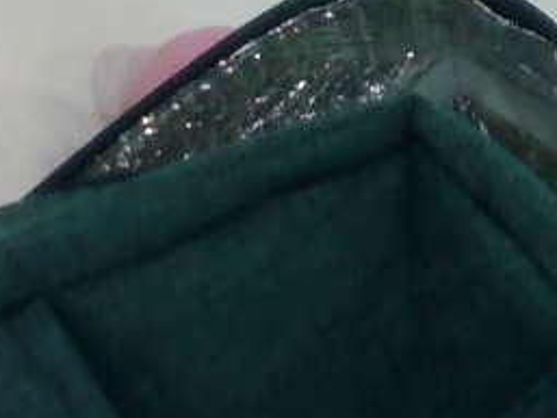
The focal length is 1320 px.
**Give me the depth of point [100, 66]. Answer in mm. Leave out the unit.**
425

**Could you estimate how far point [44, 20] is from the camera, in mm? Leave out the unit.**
414

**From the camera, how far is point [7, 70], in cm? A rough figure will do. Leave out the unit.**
39

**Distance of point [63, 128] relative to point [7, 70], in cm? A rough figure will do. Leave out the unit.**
2

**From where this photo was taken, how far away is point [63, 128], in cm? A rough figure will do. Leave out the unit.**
40

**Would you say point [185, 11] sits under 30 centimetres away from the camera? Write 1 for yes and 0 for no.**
0

